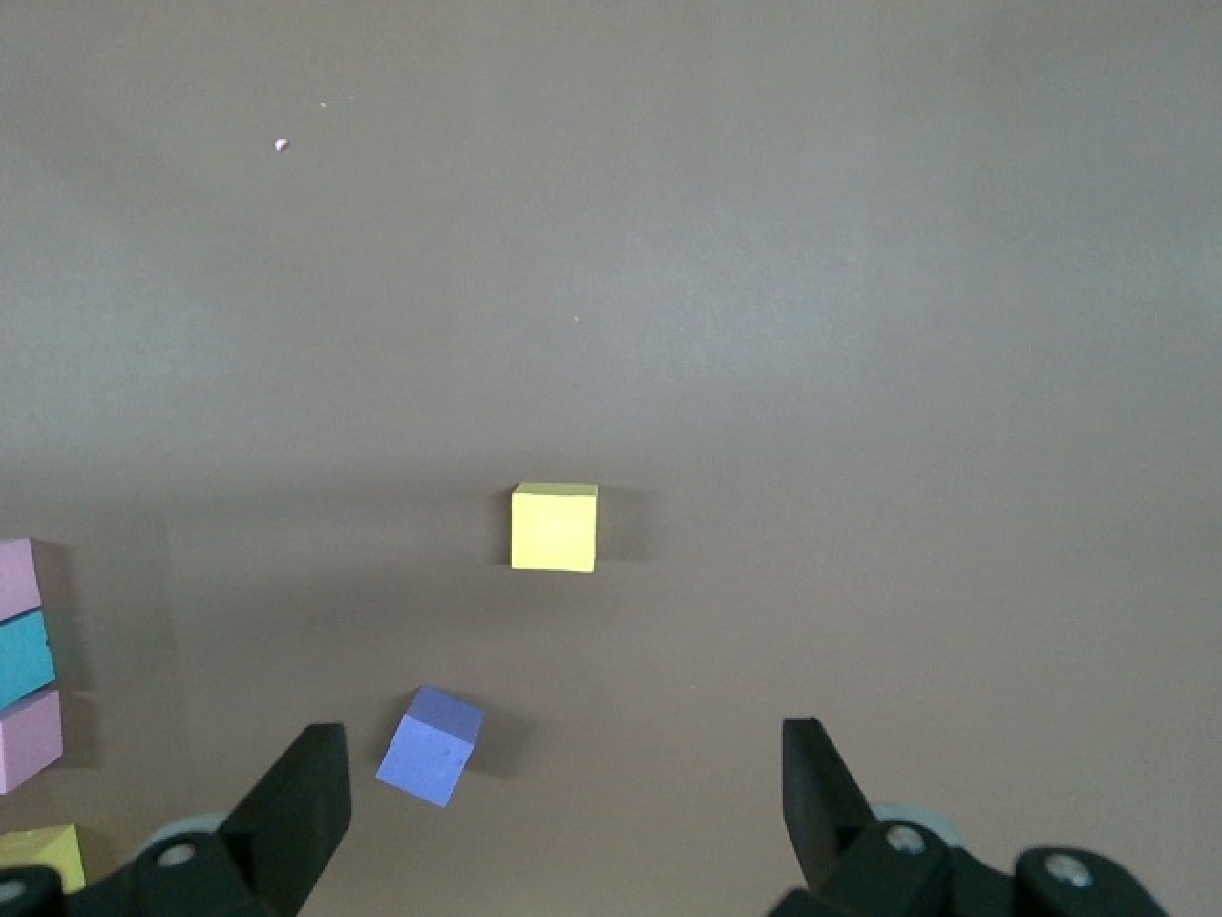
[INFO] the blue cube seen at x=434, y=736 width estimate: 5.8 cm.
